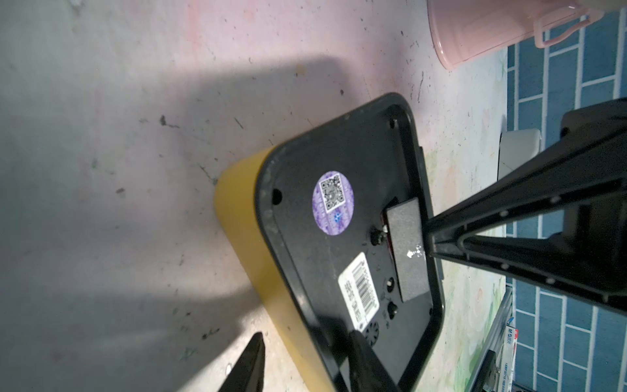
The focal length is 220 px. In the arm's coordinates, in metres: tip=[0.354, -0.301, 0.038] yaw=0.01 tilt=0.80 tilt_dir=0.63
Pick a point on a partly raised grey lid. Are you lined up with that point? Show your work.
Partly raised grey lid: pixel (405, 250)
Going straight down, the gripper lands at: (307, 332)
Error right in the picture ≈ 0.055 m
Error up in the picture ≈ 0.027 m
Picture right, in the arm's axes = (cos(yaw), sin(yaw)) = (cos(0.01), sin(0.01)) = (1.000, 0.010)
Picture up, in the arm's axes = (-sin(yaw), cos(yaw)) = (-0.010, 1.000)
Move = error right · picture right + error up · picture up = 0.055 · (1.000, 0.010) + 0.027 · (-0.010, 1.000) = (0.055, 0.028) m
Target = tip + move = (0.354, -0.301) + (0.055, 0.028) = (0.409, -0.273) m
Length of the move = √(0.055² + 0.028²) = 0.062 m
Lined up (within 0.02 m)? 0.062 ≥ 0.02, so no
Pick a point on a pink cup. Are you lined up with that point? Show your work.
Pink cup: pixel (491, 30)
Going straight down, the gripper lands at: (307, 332)
Error right in the picture ≈ 0.182 m
Error up in the picture ≈ 0.187 m
Picture right, in the arm's axes = (cos(yaw), sin(yaw)) = (cos(0.01), sin(0.01)) = (1.000, 0.010)
Picture up, in the arm's axes = (-sin(yaw), cos(yaw)) = (-0.010, 1.000)
Move = error right · picture right + error up · picture up = 0.182 · (1.000, 0.010) + 0.187 · (-0.010, 1.000) = (0.180, 0.189) m
Target = tip + move = (0.354, -0.301) + (0.180, 0.189) = (0.534, -0.112) m
Length of the move = √(0.180² + 0.189²) = 0.261 m
Lined up (within 0.02 m)? 0.261 ≥ 0.02, so no
